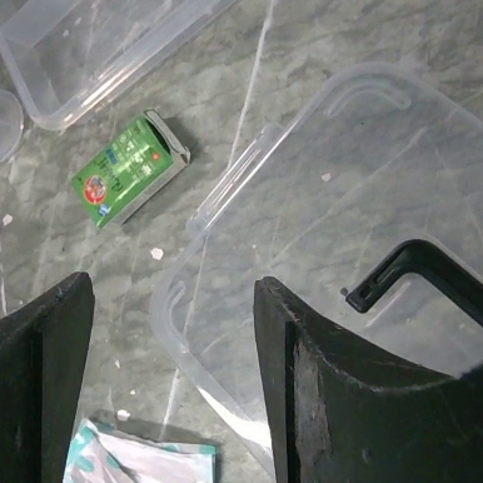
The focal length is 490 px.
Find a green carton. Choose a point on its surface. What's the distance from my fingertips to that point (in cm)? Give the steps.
Where the fingertips would meet: at (181, 281), depth ~ 14.9 cm
Green carton: at (145, 157), depth ~ 24.6 cm
Forward = object depth - fingertip depth = 24.6 - 14.9 = 9.7 cm
Right of the fingertips ~ -2.0 cm
Down from the fingertips ~ -5.1 cm
Total distance = sqrt(forward**2 + right**2 + down**2) = sqrt(9.7**2 + (-2.0)**2 + (-5.1)**2) = 11.1 cm
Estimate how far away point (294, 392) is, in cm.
9.7
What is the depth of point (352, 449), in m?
0.064
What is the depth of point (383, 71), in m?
0.218
